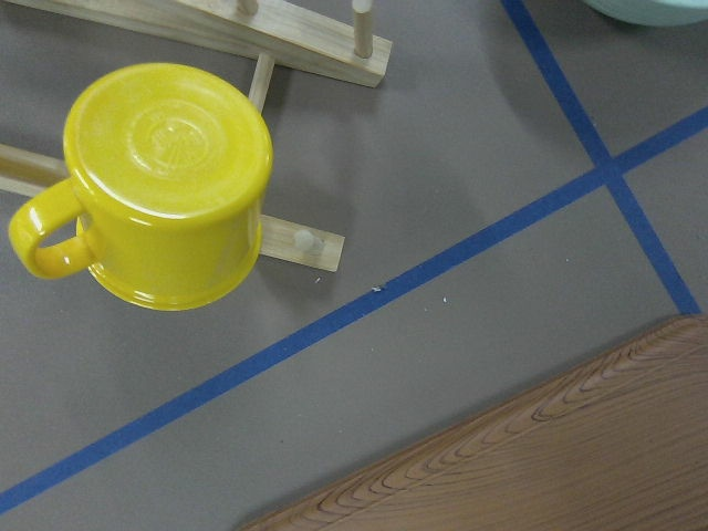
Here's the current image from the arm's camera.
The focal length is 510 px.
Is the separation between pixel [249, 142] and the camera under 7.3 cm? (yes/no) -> no
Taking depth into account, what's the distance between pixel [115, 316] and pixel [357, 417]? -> About 13.8 cm apart.
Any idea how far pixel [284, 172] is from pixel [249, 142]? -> It's about 9.7 cm.
